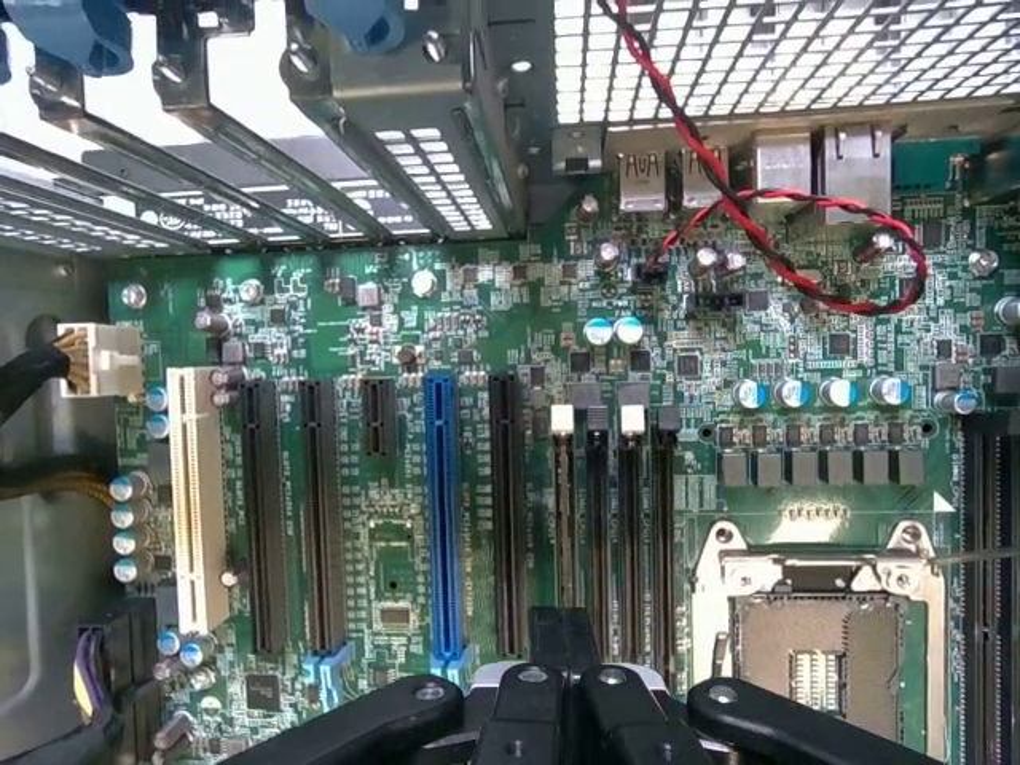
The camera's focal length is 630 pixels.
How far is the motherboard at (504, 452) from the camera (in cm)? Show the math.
Actual size ≈ 27.7 cm
Edge pixels: (118, 452), (965, 452)
Apparent size = 965 − 118 = 847 px
Distance = focal length × actual size ÷ apparent size = 630 × 27.7 ÷ 847 = 20.6 cm
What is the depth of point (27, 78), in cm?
9.7
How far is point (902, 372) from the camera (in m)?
0.19
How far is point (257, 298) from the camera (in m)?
0.21
